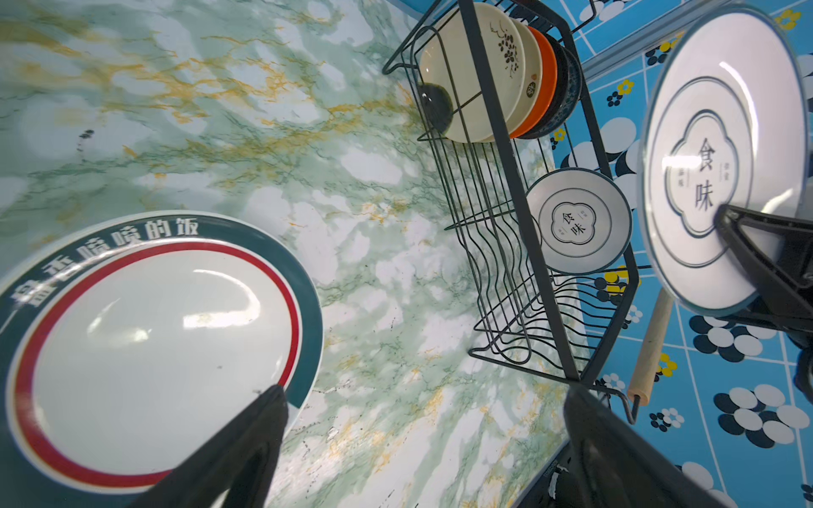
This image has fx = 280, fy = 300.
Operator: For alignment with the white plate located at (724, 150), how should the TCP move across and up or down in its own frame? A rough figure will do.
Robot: 202 mm right; 52 mm up
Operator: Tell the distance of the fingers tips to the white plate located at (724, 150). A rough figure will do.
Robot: about 246 mm
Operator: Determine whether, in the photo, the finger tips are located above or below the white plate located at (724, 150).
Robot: below
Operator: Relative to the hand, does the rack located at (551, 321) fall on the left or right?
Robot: right
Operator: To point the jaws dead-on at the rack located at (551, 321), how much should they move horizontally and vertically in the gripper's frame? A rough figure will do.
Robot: 133 mm right; 111 mm down
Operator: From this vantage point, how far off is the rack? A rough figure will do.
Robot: about 286 mm
